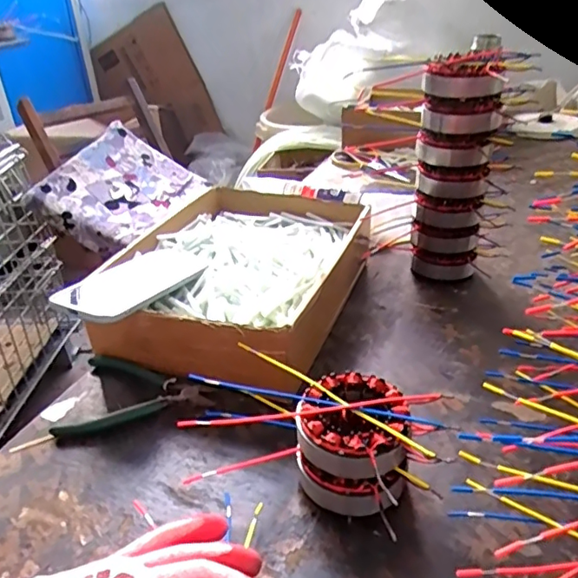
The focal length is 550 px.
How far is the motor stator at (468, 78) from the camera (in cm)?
62.1
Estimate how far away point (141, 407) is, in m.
0.54
